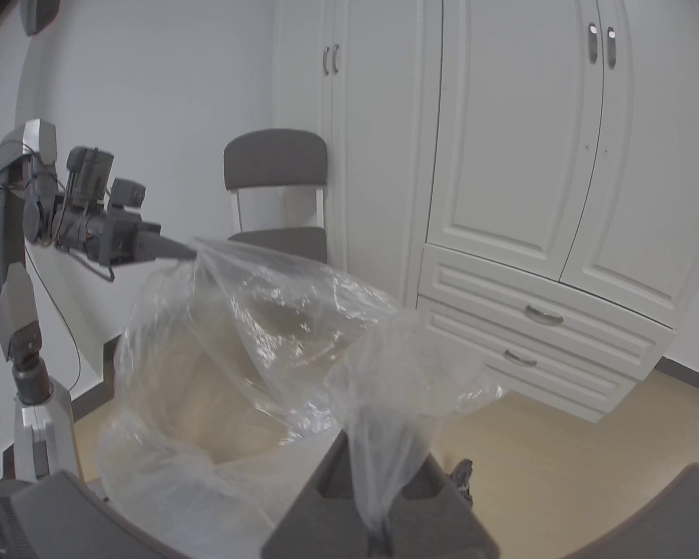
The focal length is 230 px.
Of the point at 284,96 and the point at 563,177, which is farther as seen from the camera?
the point at 284,96

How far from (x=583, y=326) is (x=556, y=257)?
0.682 ft

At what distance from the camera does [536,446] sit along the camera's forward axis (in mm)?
451

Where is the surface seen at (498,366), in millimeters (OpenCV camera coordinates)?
(503, 293, 652)

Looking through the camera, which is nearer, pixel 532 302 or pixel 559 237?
pixel 559 237

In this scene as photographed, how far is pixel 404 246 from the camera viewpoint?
745mm

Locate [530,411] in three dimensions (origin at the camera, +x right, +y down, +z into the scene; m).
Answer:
(0.605, 0.445, 0.560)

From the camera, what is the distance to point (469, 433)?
542 millimetres

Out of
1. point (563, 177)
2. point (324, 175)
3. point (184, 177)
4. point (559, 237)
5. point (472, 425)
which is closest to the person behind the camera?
point (563, 177)

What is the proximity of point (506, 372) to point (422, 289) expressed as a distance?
418mm

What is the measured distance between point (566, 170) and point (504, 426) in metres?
0.741

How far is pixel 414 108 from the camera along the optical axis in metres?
0.540

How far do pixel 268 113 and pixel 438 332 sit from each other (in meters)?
1.312

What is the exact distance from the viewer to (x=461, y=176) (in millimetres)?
537

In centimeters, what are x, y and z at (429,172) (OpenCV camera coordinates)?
(21.9, -30.6, 59.2)

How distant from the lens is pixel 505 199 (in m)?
0.483

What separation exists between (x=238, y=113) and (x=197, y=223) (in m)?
0.571

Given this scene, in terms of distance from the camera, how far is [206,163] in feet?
3.106

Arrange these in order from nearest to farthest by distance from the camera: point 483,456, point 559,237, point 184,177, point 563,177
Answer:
point 563,177, point 559,237, point 483,456, point 184,177

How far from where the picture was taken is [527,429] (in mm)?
510

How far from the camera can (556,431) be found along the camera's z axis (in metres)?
0.469

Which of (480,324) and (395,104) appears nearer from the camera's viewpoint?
(395,104)

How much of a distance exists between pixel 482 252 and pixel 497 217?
0.349 feet
